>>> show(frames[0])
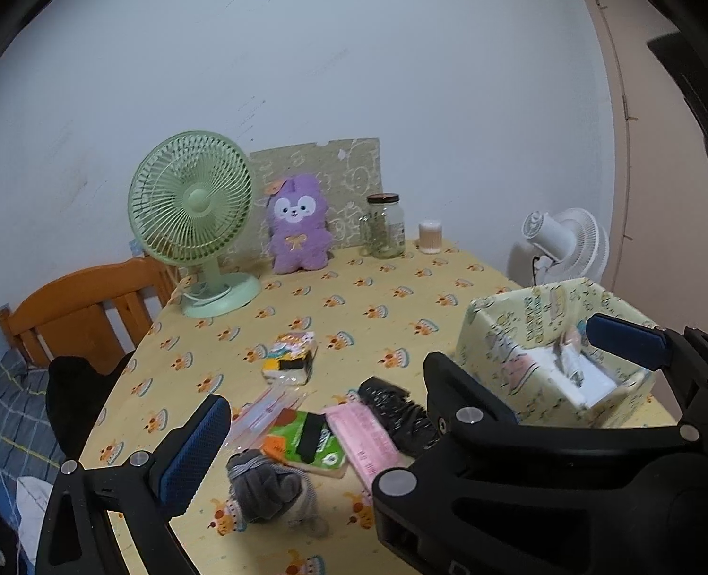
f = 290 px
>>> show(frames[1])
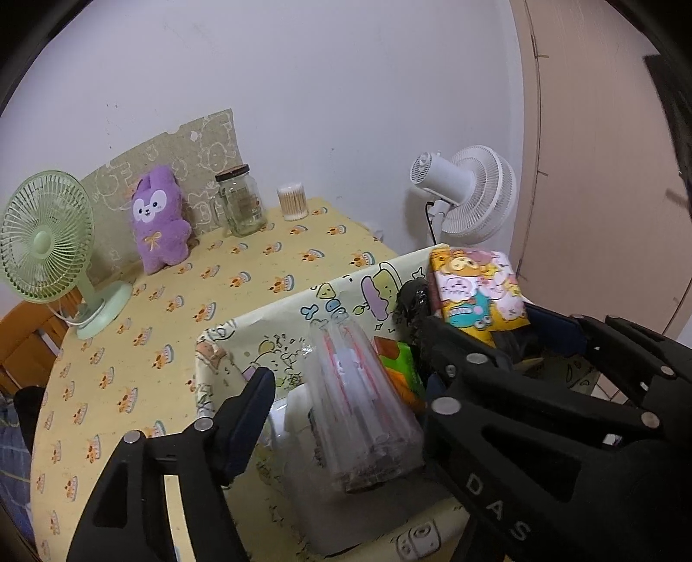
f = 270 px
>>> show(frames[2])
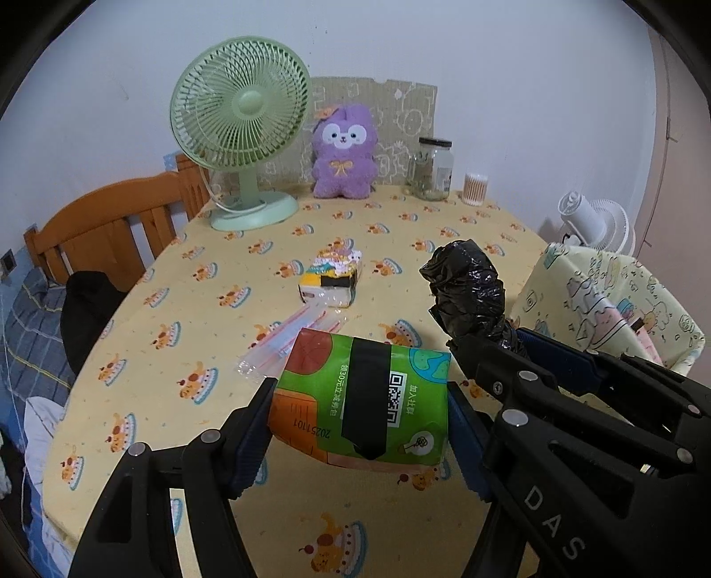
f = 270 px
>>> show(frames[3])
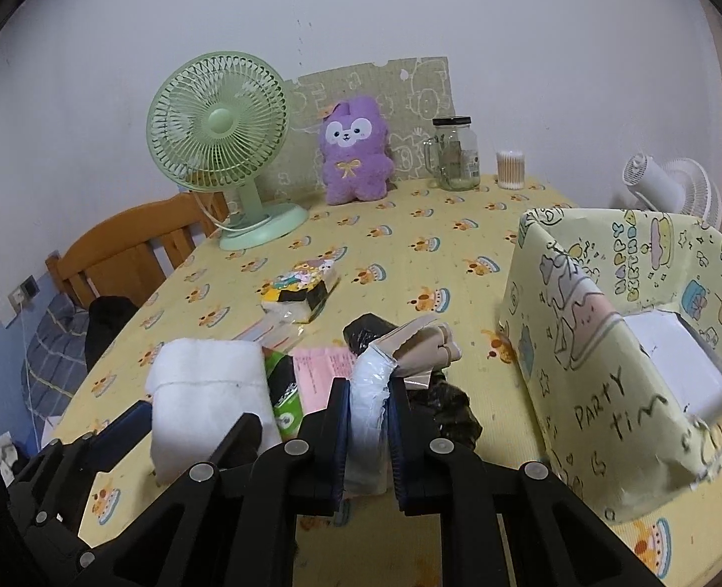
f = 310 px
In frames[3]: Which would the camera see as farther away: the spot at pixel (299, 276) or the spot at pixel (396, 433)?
It would be the spot at pixel (299, 276).
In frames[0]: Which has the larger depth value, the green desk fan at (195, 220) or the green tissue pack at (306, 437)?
The green desk fan is deeper.
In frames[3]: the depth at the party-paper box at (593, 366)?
The camera is 0.082 meters from the party-paper box at (593, 366).
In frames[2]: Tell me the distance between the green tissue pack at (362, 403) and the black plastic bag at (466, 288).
I'd say 0.074 meters.
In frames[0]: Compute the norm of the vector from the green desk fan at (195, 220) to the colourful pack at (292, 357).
About 0.252 meters apart.
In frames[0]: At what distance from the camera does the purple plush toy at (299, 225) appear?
0.596 meters, roughly.
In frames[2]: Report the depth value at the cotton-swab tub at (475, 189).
Roughly 0.534 meters from the viewpoint.
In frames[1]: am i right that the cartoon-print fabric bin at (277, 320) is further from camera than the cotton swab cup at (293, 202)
No
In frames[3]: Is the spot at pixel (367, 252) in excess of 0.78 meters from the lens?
No
